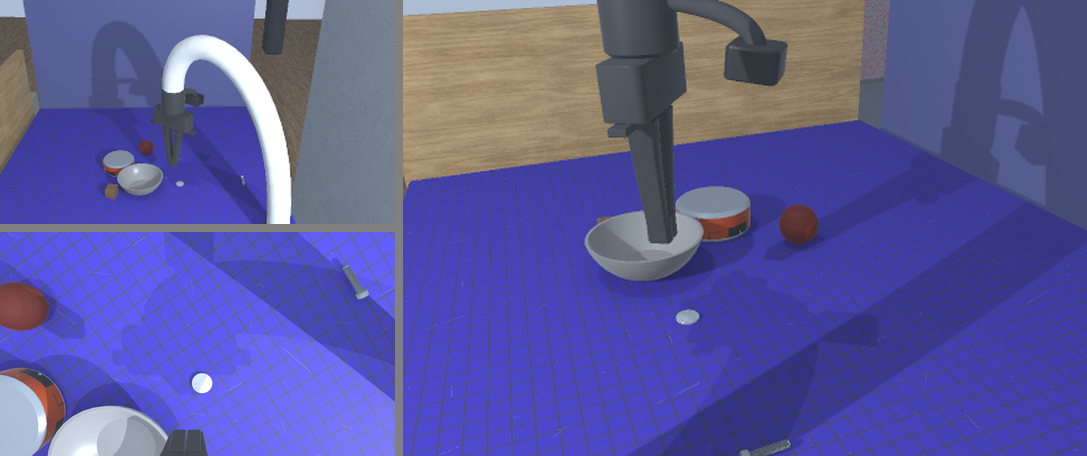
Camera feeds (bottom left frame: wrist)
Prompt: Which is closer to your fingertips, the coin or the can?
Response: coin

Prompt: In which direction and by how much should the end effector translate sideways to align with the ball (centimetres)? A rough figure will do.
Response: 14 left

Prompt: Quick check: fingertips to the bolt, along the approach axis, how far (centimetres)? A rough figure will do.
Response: 7

